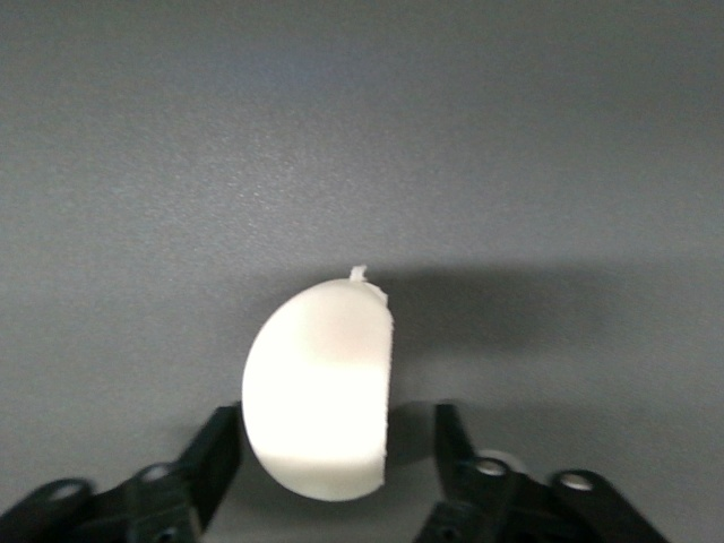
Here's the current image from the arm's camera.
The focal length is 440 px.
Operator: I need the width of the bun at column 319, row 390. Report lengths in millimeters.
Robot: Roughly 39 mm.
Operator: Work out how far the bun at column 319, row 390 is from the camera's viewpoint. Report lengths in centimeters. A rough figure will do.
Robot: About 11 cm from the camera.
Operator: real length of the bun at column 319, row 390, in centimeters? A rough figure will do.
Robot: My estimate is 6 cm.
